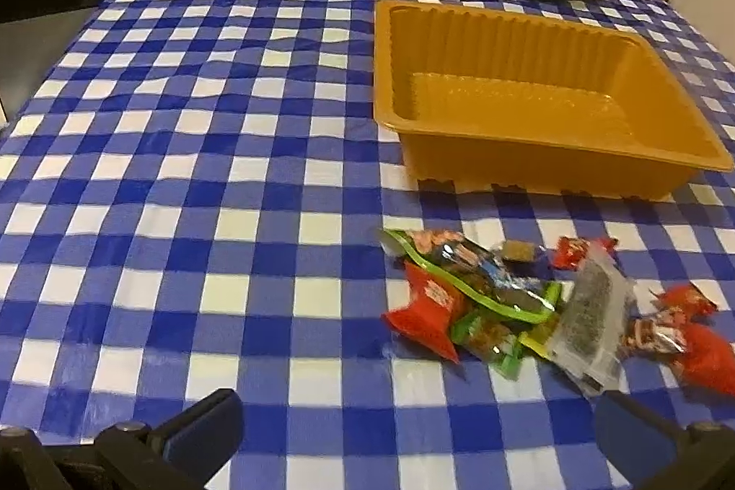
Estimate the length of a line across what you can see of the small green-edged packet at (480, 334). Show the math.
True size ≈ 4.2 cm
Edge pixels: (459, 319), (520, 361)
Size in the image = √((520 − 459)² + (361 − 319)²) = 74 px
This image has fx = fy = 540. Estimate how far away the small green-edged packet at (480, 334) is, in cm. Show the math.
Depth = focal length × true size / size in the image = 540 × 4.2 / 74 = 30.6 cm
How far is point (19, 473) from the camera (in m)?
0.070
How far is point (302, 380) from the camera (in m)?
0.271
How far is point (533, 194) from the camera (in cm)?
39.3
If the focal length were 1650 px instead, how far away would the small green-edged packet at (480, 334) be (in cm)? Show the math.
Depth = focal length × true size / size in the image = 1650 × 4.2 / 74 = 93.6 cm
